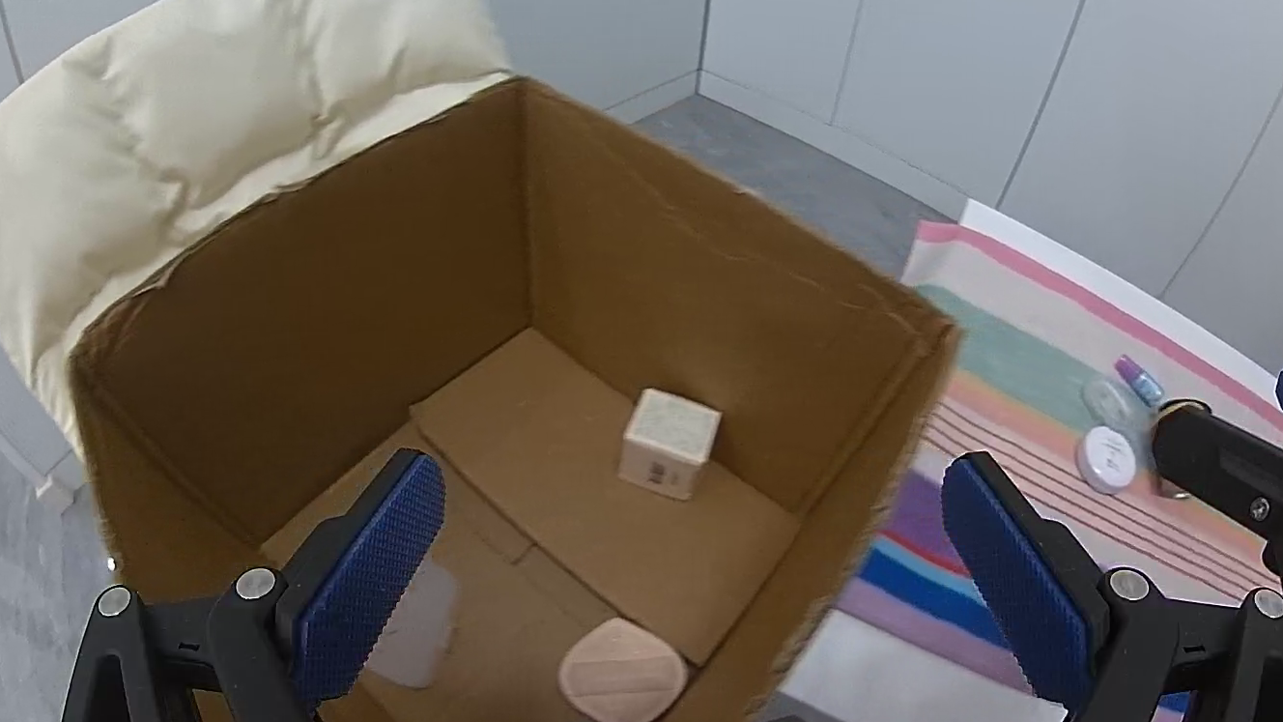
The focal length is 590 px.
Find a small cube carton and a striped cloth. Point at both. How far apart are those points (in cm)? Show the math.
Small cube carton: pixel (671, 438), depth ≈ 35.5 cm
Striped cloth: pixel (1034, 349), depth ≈ 45.5 cm
Difference across the image ≈ 31.5 cm
Depth difference = 45.5 - 35.5 = 10.0 cm
Total distance = √(difference across the image² + depth difference²) = √(31.5² + 10.0²) = 33.0 cm
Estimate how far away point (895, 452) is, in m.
0.200
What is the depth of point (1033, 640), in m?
0.066
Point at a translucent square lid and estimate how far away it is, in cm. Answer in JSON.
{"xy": [420, 629], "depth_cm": 28.6}
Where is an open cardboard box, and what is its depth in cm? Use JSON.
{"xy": [754, 223], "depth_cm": 27.7}
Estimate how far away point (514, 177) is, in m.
0.358
